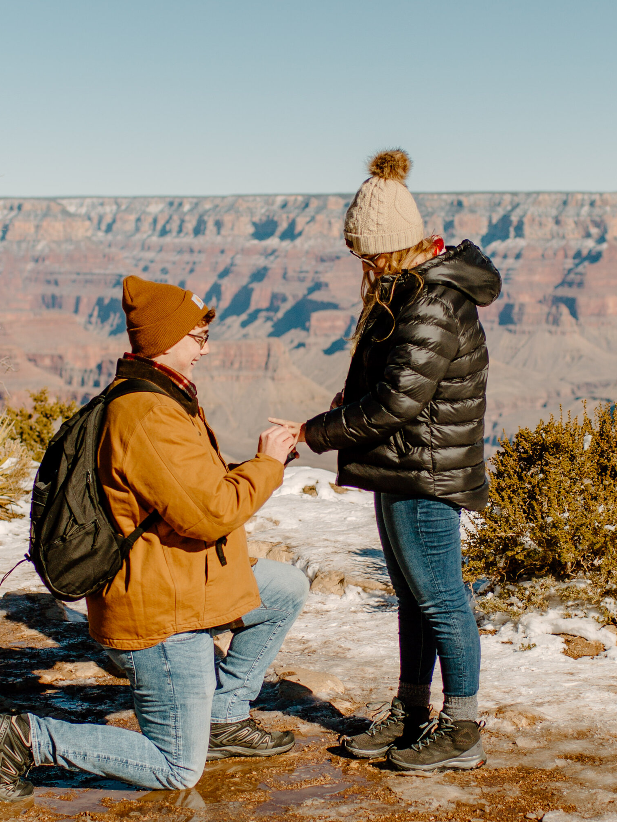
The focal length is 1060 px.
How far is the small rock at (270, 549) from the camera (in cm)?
794.1
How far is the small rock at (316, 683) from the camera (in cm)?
513.7
